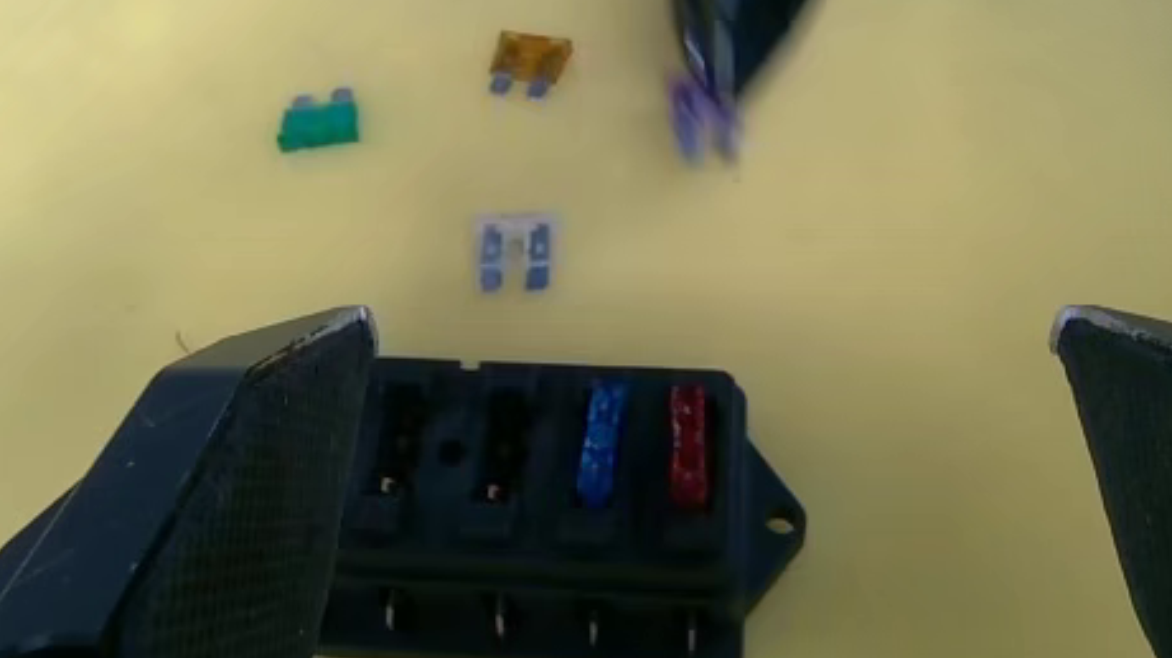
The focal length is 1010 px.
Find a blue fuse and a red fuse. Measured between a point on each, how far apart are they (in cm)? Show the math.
Blue fuse: pixel (598, 461), depth ≈ 14.9 cm
Red fuse: pixel (687, 402), depth ≈ 15.3 cm
Gap in the image plane ≈ 1.6 cm
Depth gap = 15.3 - 14.9 = 0.4 cm
Distance = sqrt(gap in the image plane^2 + depth gap^2) = sqrt(1.6^2 + 0.4^2) = 1.6 cm
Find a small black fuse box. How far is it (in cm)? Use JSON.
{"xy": [586, 519], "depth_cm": 14.6}
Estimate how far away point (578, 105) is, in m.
0.244
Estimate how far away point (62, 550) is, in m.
0.060
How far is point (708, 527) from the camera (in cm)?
14.5
